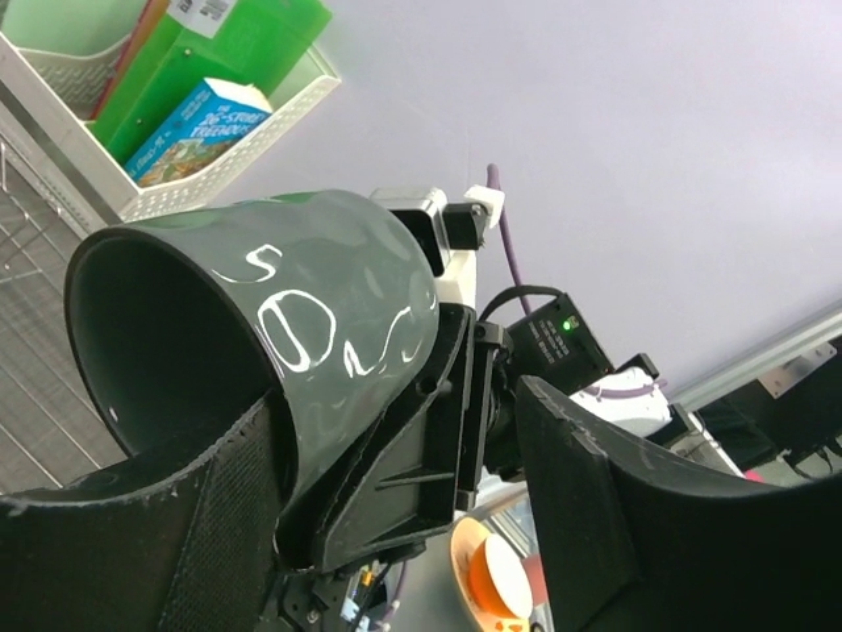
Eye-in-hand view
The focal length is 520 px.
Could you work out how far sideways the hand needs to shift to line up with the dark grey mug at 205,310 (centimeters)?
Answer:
left: 6.3 centimeters
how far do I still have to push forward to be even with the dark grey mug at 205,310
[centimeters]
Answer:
~2.2 centimeters
